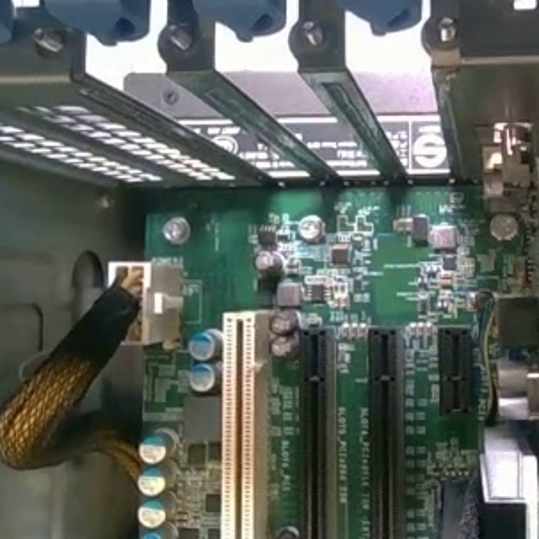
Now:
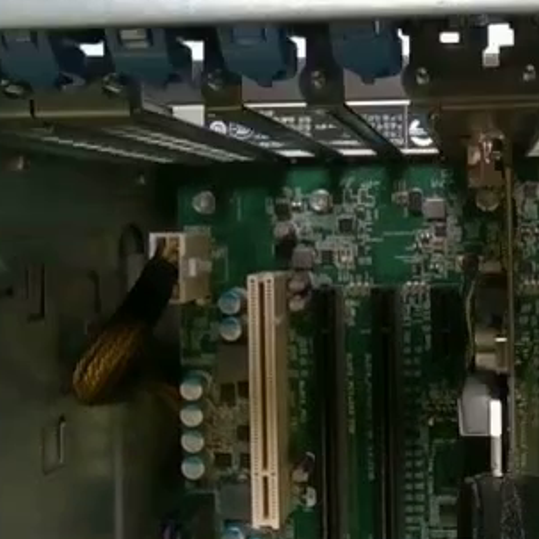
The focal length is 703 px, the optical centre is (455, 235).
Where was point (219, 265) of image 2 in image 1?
[192, 303]
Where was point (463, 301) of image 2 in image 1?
[477, 342]
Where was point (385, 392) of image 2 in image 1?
[383, 453]
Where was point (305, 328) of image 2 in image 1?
[290, 377]
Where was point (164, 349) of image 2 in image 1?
[123, 402]
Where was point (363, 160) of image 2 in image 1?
[362, 183]
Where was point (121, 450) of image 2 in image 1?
[62, 526]
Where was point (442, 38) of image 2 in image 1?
out of view
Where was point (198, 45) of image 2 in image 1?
out of view
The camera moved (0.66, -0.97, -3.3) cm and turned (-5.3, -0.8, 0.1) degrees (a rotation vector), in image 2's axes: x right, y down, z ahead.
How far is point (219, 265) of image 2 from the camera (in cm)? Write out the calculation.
Same point in image 1: (192, 303)
Lens distortion: small
Corrected for the turn = (192, 303) rotated by (5.3, 0.8, -0.1) degrees = (204, 238)
Disparity in y = 238 − 265 = -27 px
Pixels from centre = 238 − 235 = 3 px
Depth = (focal length × move down − pixels from centre × move ahead) ÷ disparity = (703 × (-0.97) − 3 × (-3.3)) ÷ (-27) = (-681.91 − (-9.9)) ÷ (-27) = -672.01 ÷ (-27) = 24.9 cm
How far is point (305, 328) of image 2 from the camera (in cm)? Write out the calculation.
Same point in image 1: (290, 377)
Lens distortion: small
Corrected for the turn = (290, 377) rotated by (5.3, 0.8, -0.1) degrees = (303, 310)
Disparity in y = 310 − 328 = -18 px
Pixels from centre = 310 − 235 = 75 px
Depth = (focal length × move down − pixels from centre × move ahead) ÷ disparity = (703 × (-0.97) − 75 × (-3.3)) ÷ (-18) = (-681.91 − (-247.5)) ÷ (-18) = -434.41 ÷ (-18) = 24.1 cm
